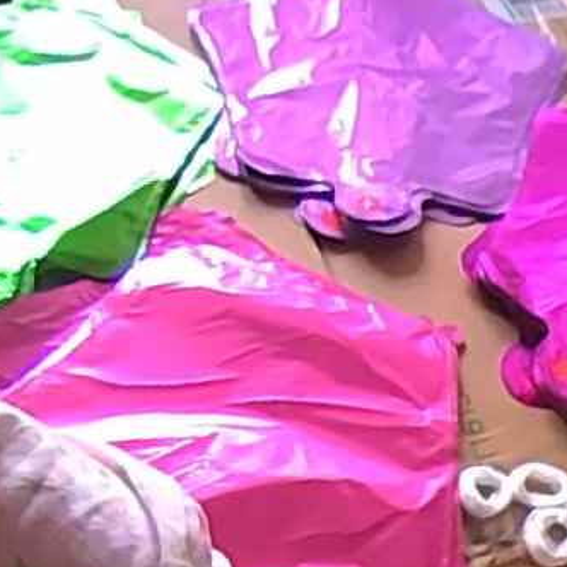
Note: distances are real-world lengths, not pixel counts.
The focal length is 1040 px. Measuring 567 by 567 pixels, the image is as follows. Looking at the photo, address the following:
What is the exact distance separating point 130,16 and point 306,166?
19.5cm

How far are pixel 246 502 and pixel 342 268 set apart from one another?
16.7 cm

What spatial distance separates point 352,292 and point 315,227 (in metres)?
0.06

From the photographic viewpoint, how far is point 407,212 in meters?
0.62

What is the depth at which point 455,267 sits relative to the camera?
0.61m

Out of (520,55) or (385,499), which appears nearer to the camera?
(385,499)

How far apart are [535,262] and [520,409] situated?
94 millimetres

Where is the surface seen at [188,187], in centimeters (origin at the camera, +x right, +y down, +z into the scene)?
(-5.8, -5.9, 64.2)

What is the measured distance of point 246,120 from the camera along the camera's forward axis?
0.67m

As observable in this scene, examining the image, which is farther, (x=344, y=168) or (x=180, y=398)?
(x=344, y=168)

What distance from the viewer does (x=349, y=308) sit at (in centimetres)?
58.0

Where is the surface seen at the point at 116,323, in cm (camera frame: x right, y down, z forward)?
(-9.1, 2.2, 56.8)

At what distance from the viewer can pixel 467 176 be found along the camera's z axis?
65.4 centimetres

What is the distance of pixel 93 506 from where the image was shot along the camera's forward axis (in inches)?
14.45

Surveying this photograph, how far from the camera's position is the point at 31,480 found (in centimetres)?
36.0

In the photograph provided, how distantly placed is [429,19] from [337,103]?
120 millimetres

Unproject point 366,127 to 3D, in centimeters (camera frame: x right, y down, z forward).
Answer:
(5.2, -9.8, 67.9)

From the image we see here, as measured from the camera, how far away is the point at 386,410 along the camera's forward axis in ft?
1.77

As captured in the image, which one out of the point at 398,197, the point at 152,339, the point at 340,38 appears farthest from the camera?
the point at 340,38

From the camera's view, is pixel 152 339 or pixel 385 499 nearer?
pixel 385 499

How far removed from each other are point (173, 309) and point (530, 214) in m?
0.23

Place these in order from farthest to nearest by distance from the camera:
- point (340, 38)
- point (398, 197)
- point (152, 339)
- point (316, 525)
point (340, 38) > point (398, 197) > point (152, 339) > point (316, 525)

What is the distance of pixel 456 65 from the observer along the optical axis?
0.73m
